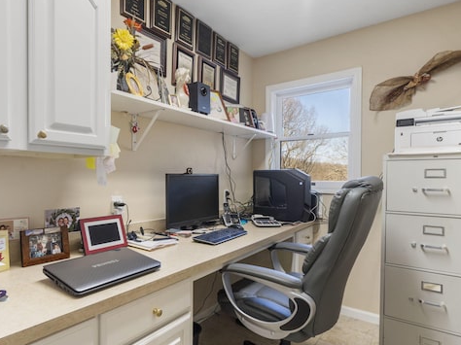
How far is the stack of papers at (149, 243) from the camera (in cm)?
158.6
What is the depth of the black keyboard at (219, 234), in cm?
180.1
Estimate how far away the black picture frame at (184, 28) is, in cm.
224.8
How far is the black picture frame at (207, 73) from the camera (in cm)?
250.2
